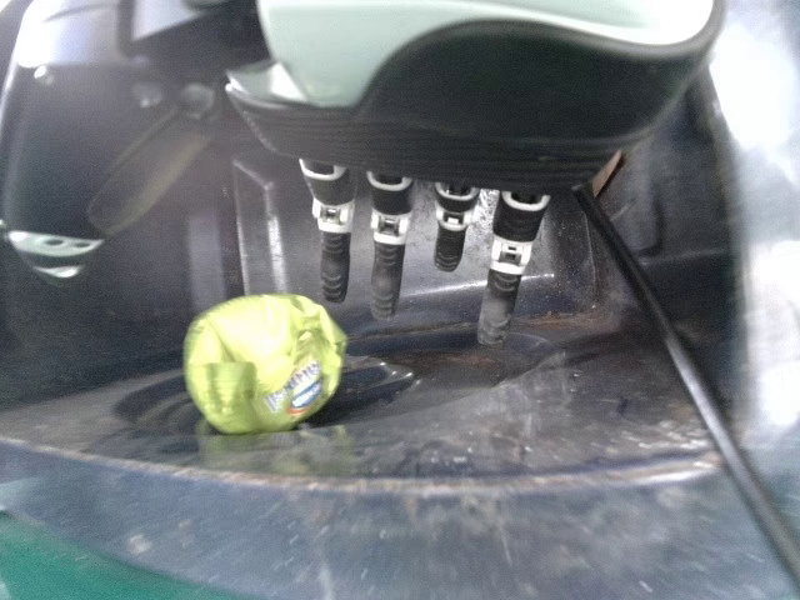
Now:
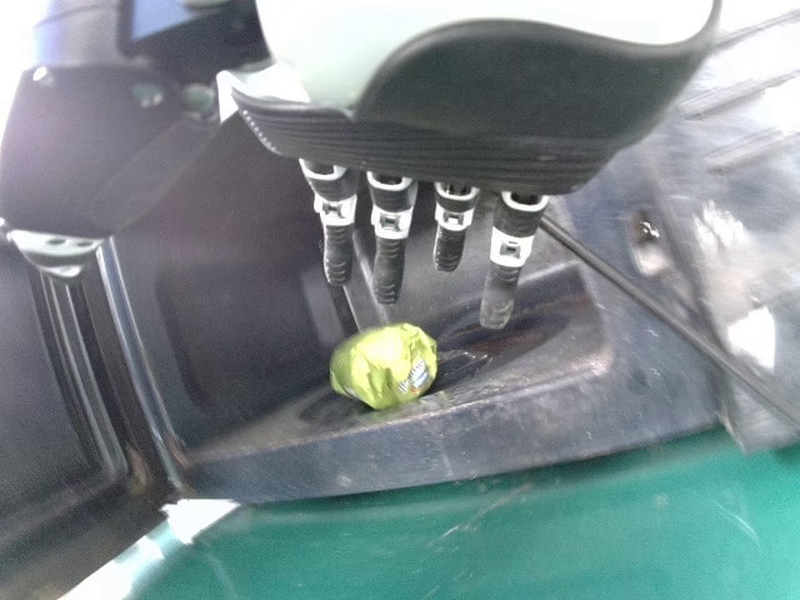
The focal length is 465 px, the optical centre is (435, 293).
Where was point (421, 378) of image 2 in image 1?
[309, 392]
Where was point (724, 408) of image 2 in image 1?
out of view
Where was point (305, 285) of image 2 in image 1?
[192, 231]
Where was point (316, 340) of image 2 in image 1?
[189, 302]
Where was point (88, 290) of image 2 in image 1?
out of view
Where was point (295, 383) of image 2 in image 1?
[145, 353]
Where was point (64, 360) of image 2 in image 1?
out of view
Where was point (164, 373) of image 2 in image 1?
out of view
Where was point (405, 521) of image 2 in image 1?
out of view
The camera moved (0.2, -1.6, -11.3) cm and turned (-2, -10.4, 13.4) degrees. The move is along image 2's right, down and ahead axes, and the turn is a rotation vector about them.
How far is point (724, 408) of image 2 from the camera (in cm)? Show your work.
In image 1: out of view, so can't triangulate
Depth by eye ≈ 14.3 cm
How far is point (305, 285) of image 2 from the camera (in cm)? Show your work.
In image 1: (192, 231)
Lens distortion: too large to triangulate
Depth by eye ≈ 49.7 cm
